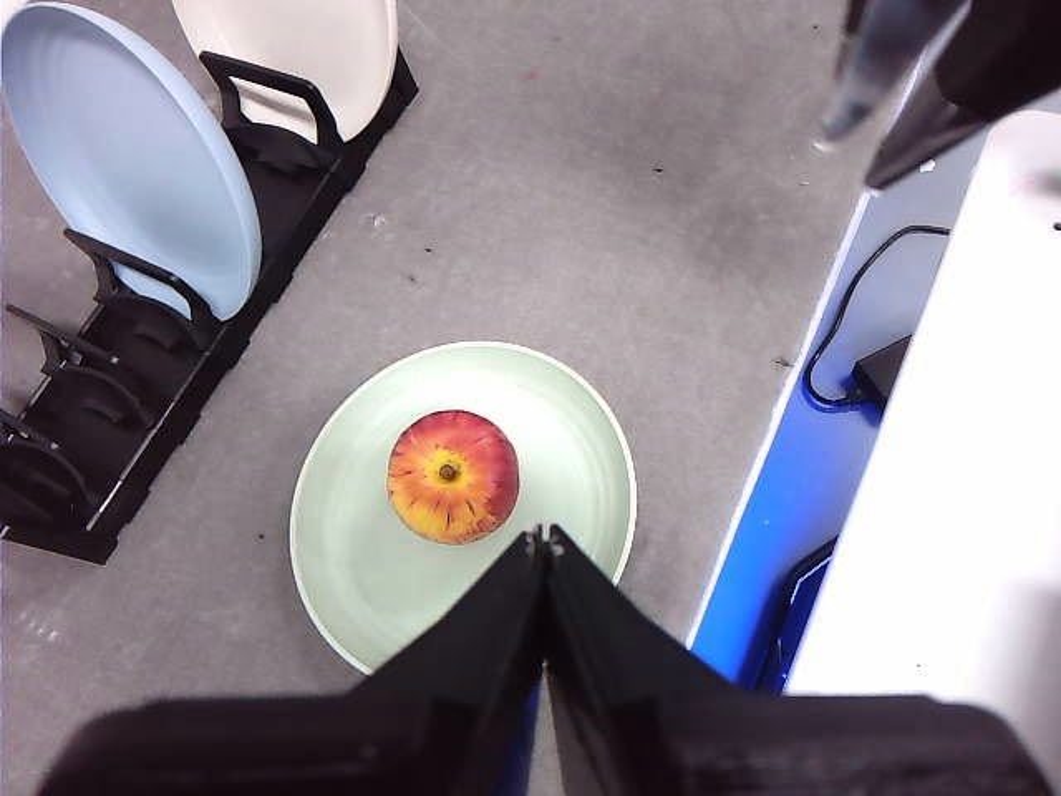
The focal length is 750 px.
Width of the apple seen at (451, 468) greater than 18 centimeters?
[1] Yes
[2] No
[2]
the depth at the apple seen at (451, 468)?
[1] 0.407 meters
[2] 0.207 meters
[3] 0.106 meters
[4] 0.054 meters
[1]
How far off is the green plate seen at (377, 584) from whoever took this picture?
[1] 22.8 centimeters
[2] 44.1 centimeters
[2]
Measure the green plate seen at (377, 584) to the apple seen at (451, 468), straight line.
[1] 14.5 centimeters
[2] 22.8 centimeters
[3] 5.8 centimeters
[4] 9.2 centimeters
[4]
